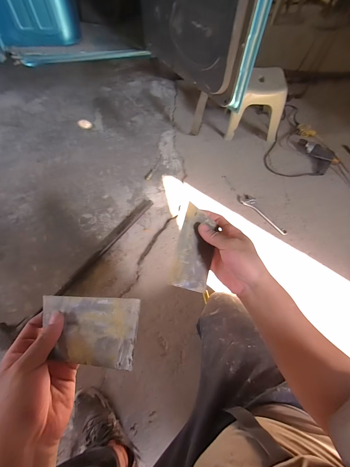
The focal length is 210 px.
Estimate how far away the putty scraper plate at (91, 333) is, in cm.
25.9
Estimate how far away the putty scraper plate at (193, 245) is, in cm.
36.7
